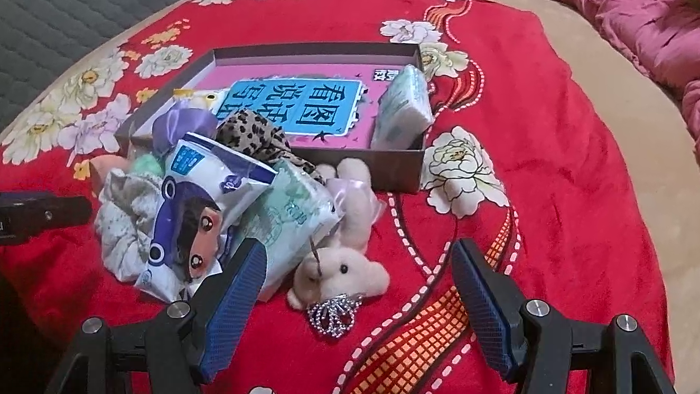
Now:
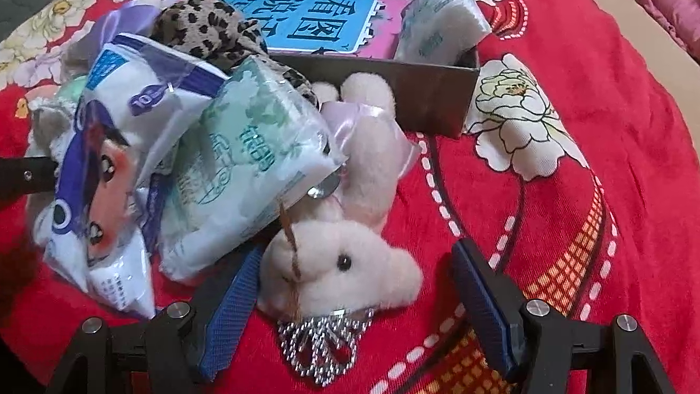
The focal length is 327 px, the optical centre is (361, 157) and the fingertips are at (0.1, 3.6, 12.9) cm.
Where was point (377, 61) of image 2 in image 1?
[359, 149]
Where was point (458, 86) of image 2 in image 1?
[411, 163]
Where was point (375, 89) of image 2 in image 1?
[358, 169]
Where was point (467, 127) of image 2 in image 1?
[423, 185]
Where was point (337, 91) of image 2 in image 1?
[334, 170]
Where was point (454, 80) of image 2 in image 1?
[408, 159]
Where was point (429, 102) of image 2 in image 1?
[394, 174]
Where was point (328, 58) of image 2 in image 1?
[327, 147]
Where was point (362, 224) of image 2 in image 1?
[352, 248]
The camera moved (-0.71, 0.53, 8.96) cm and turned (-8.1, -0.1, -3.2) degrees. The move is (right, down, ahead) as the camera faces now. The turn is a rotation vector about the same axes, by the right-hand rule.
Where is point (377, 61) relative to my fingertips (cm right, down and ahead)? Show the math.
Same point in image 1: (359, 149)
Lens distortion: too large to triangulate
Depth by eye ≈ 13.9 cm
Right of the camera = (x − centre x) × depth / focal length = (377 − 361) × 13.9 / 327 = 0.7 cm
Down from the camera = (y − centre y) × depth / focal length = (61 − 157) × 13.9 / 327 = -4.1 cm
From the fingertips = (right, down, depth) − fingertips = (0.7, -4.1, 13.9) − (0.1, 3.6, 12.9) = (0.6, -7.7, 1.0) cm
Would closing now pinch that exact spot? no
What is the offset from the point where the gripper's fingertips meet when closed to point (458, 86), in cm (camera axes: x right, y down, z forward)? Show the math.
Same point in image 1: (411, 163)
Lens distortion: too large to triangulate
Depth by eye ≈ 14.3 cm
Right of the camera ≈ 4.5 cm
Down from the camera ≈ -3.3 cm
From the fingertips = (right, down, depth) − fingertips = (4.5, -3.3, 14.3) − (0.1, 3.6, 12.9) = (4.4, -6.9, 1.4) cm
Would closing now pinch that exact spot? no
